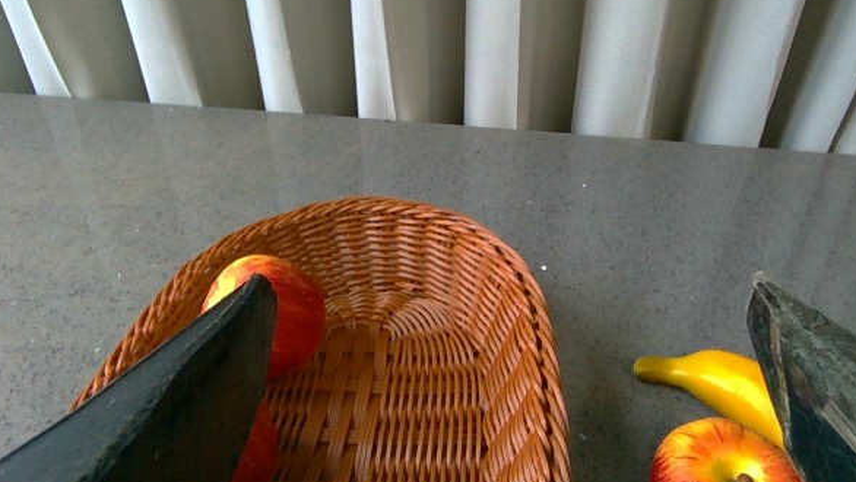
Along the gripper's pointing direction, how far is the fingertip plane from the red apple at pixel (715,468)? 8.8 centimetres
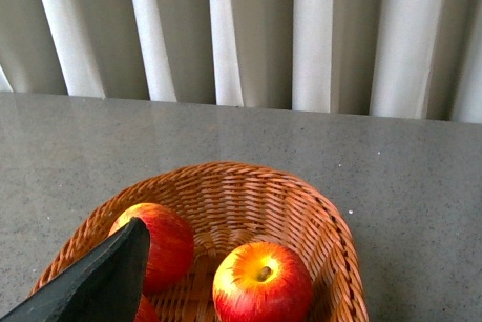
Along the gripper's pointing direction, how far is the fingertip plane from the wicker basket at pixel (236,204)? 26.9 centimetres
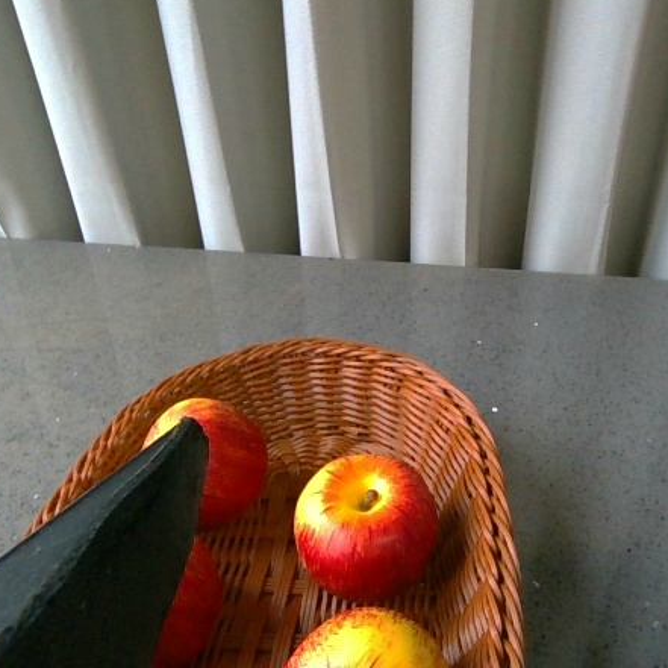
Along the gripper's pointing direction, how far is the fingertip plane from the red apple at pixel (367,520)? 12.2 centimetres
